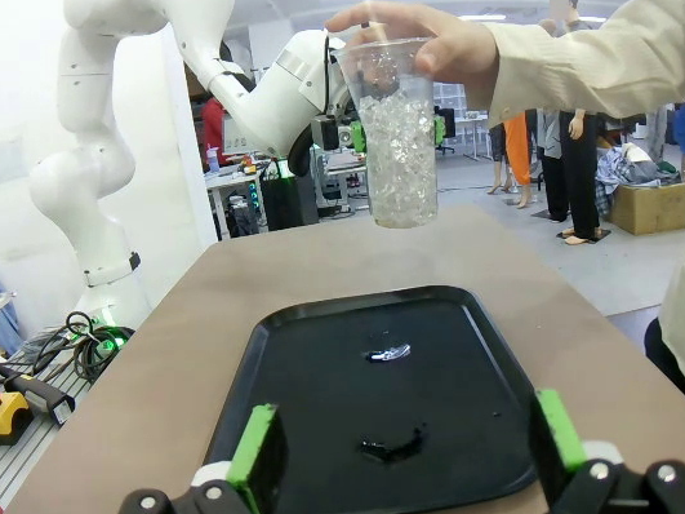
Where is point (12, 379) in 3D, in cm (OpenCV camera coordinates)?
(-60.2, 21.8, 68.7)

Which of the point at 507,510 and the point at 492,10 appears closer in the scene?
the point at 507,510

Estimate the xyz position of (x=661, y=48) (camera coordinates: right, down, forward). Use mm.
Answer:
(312, -208, 356)

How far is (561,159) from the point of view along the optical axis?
3.372 meters

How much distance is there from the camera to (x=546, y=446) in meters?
0.113

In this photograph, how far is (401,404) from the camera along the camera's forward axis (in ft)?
1.193

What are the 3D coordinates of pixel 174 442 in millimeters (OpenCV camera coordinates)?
(-146, 159, 368)

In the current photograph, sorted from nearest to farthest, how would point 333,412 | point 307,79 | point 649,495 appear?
point 649,495
point 333,412
point 307,79

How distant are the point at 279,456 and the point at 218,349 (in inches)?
16.61

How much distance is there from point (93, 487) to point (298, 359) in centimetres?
23.5

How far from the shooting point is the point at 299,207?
297.9cm

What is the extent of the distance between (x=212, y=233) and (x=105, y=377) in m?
1.677

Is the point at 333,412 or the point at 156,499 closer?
the point at 156,499

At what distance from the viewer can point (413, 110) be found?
346 mm

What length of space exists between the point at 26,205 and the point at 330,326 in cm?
206.6

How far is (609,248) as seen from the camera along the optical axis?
2.835m

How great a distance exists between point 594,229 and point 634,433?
3.267 metres

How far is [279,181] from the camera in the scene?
292.4 centimetres

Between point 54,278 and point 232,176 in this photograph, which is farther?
point 232,176

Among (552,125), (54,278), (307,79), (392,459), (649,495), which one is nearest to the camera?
(649,495)

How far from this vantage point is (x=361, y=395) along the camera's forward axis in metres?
0.386

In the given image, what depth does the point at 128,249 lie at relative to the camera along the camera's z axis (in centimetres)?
86.6

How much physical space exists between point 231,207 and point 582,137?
2.720 metres
